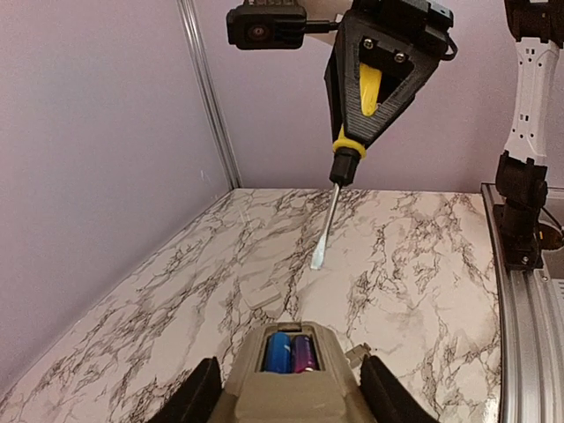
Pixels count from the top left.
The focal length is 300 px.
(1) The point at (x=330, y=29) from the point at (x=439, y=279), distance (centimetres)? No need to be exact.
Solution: 38 cm
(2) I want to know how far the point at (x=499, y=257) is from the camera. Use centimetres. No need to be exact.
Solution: 40 cm
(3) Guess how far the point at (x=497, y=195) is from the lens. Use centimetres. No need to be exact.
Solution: 56 cm
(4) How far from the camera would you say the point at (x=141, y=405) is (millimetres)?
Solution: 312 mm
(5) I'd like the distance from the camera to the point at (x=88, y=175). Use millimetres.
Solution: 539 mm
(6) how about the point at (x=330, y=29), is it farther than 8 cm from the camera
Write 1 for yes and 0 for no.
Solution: 1
